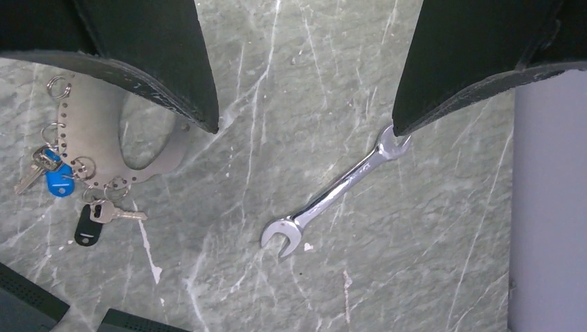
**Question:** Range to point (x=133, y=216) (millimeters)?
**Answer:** 316 mm

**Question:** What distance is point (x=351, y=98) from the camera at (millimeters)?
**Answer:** 353 mm

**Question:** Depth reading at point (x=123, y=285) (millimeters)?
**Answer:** 328 mm

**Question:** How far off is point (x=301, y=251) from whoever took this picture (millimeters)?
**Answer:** 374 mm

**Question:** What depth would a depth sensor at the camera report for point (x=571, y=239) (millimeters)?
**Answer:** 408 mm

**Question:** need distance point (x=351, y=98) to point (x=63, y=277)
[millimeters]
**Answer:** 370 mm

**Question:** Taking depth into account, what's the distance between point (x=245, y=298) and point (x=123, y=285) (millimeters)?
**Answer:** 139 mm

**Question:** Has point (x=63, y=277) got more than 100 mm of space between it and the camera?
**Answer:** yes

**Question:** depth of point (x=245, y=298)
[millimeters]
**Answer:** 368 mm

